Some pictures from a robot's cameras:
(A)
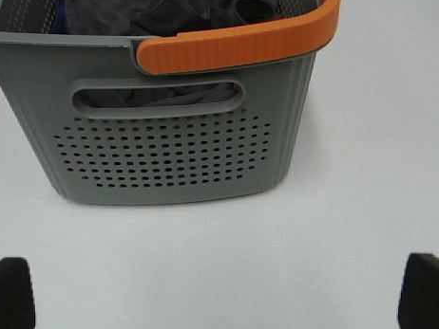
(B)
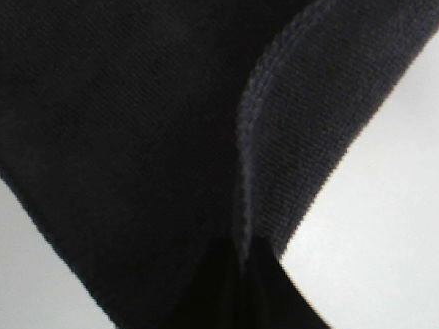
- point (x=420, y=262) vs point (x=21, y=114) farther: point (x=420, y=262)
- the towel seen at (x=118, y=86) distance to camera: 133 mm
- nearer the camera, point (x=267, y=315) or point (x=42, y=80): point (x=267, y=315)
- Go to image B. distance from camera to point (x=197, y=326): 81 mm
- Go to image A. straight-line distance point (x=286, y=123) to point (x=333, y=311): 153 mm
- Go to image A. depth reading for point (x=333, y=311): 371 mm
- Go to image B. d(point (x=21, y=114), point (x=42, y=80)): 11 mm
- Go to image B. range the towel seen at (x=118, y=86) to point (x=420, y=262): 140 mm
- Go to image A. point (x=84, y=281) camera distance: 387 mm
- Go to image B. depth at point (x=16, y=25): 136 mm
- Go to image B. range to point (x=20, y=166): 136 mm
